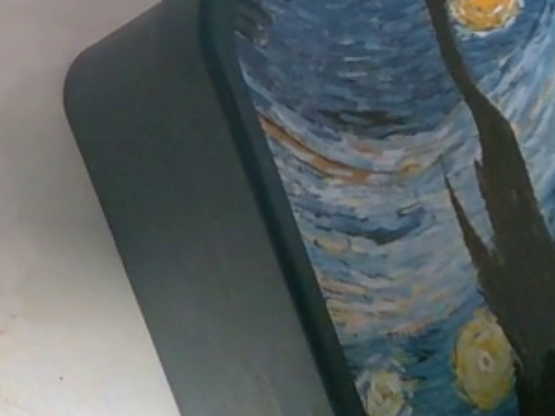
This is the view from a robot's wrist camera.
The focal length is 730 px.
- In terms of depth, which comes first from the camera: the spot at [489, 350] or the spot at [6, 253]? Reply in plain English.
- Between the spot at [489, 350] and the spot at [6, 253], the one closer to the camera is the spot at [489, 350].
- What depth would a depth sensor at the camera report for the spot at [8, 357], in inches? Reply in plain English.
- Looking through the camera, the spot at [8, 357] is about 5.4 inches away.
- What is the depth value of the spot at [190, 95], in inches? Reply in plain English.
- The range from the camera to the spot at [190, 95] is 3.3 inches.
- Compute the depth of the spot at [25, 52] in camera coordinates. Give it in inches. Reply in plain English.
- The camera sees the spot at [25, 52] at a depth of 5.4 inches.
- Which is closer to where the photo was taken from, the spot at [101, 190] or the spot at [385, 175]? Reply in plain English.
- For the spot at [101, 190] versus the spot at [385, 175], closer to the camera is the spot at [385, 175].
